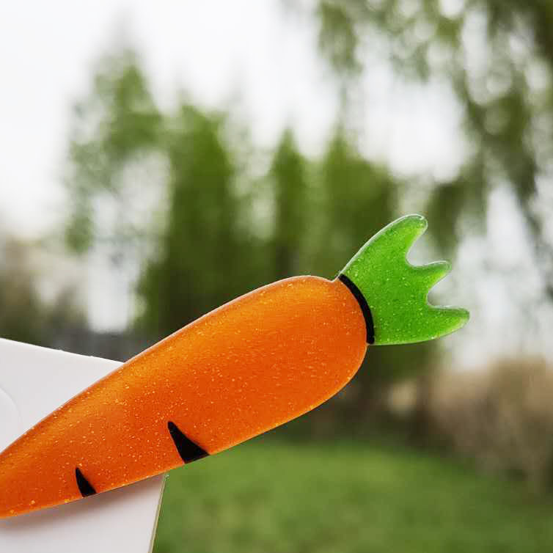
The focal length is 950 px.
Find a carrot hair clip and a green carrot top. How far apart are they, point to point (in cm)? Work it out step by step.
Carrot hair clip: at (221, 381), depth ~ 11.0 cm
Green carrot top: at (402, 286), depth ~ 11.0 cm
Offset across the image ~ 2.4 cm
Depth offset = 11.0 - 11.0 = 0.0 cm
Straight-line distance = sqrt(offset across the image**2 + depth offset**2) = sqrt(2.4**2 + 0.0**2) = 2.4 cm
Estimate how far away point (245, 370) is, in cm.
11.0
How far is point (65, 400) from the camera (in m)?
0.114
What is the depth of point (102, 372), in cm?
11.5
